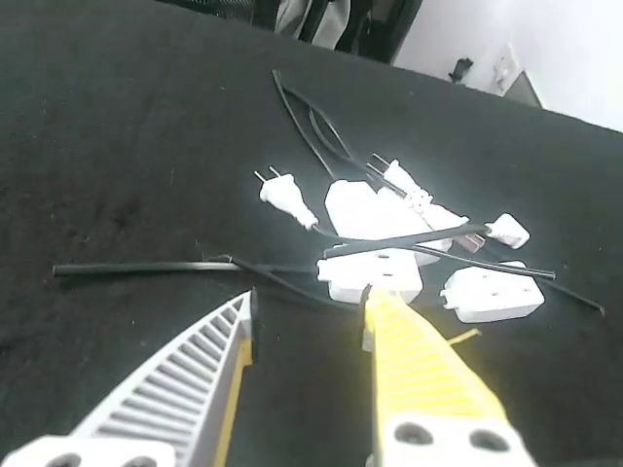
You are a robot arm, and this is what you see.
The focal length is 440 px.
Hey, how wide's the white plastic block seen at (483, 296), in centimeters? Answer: roughly 3 centimeters
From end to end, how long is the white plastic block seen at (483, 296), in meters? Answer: 0.06 meters or so.
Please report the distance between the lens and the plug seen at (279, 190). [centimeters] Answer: Its depth is about 27 centimeters.
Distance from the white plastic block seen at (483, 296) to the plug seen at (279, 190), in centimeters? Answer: It comes to 13 centimeters.
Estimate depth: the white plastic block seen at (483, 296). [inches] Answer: It's 10 inches away.
